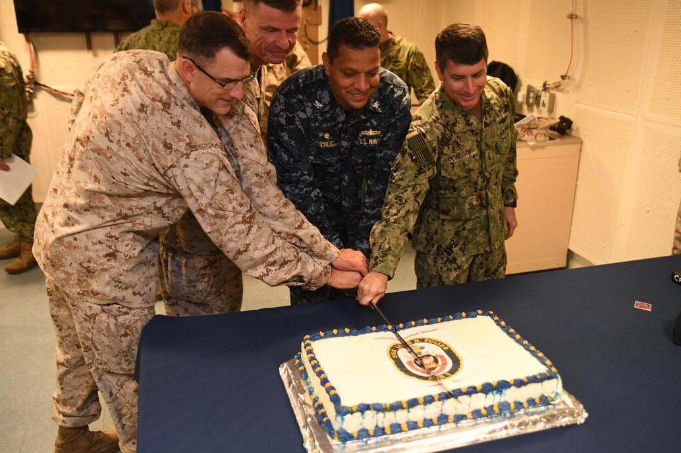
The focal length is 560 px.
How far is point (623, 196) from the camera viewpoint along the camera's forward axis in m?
3.32

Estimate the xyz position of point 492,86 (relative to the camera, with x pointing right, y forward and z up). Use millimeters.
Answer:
(595, 2182, 547)

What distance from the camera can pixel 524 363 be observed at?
137cm

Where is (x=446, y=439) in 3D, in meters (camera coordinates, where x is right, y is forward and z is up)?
(0.23, 1.21, -0.46)

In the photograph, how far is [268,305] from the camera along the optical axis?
348 cm

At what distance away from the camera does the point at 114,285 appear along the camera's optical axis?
1693 millimetres

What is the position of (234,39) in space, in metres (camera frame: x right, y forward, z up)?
(-0.29, 1.52, 0.51)

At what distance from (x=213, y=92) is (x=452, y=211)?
1.03 m

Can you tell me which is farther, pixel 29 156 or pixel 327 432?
pixel 29 156

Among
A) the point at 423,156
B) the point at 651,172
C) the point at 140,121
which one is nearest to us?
the point at 140,121

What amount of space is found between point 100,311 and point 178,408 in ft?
1.81

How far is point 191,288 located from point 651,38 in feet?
8.89

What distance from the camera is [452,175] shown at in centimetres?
208

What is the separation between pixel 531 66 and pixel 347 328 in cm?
314

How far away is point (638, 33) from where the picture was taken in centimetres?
309

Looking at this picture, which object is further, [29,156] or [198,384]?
[29,156]

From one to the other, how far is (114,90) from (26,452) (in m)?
1.56

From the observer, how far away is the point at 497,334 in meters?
1.52

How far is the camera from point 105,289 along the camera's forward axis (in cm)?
169

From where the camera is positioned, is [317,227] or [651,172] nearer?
[317,227]

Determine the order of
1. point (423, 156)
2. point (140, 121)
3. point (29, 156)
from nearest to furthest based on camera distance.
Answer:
1. point (140, 121)
2. point (423, 156)
3. point (29, 156)

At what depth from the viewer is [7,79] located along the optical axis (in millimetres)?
3494

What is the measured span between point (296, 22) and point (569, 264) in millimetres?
2755
